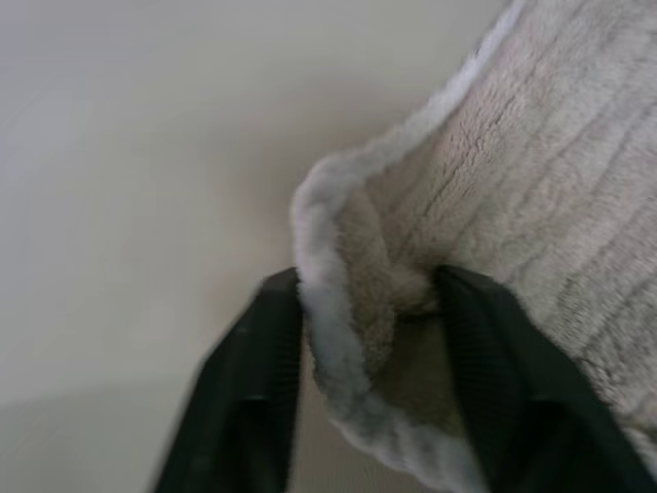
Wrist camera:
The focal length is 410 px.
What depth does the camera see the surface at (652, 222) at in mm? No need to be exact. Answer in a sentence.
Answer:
The distance from the camera to the surface at (652, 222) is 92 mm.
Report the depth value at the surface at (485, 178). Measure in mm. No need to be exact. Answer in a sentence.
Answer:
The range from the camera to the surface at (485, 178) is 99 mm.
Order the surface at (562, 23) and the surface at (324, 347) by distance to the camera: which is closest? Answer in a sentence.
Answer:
Weighing the surface at (562, 23) against the surface at (324, 347) for camera distance, the nearer is the surface at (324, 347).
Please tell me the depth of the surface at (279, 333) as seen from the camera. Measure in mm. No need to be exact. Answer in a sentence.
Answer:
The distance between the lens and the surface at (279, 333) is 70 mm.
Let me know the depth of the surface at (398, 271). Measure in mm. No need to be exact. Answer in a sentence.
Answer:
From the lens, the surface at (398, 271) is about 96 mm away.
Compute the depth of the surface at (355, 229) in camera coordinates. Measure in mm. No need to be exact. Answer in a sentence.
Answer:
Seen from the camera, the surface at (355, 229) lies at a depth of 89 mm.
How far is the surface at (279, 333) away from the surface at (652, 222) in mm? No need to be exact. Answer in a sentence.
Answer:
The distance separating the surface at (279, 333) and the surface at (652, 222) is roughly 88 mm.
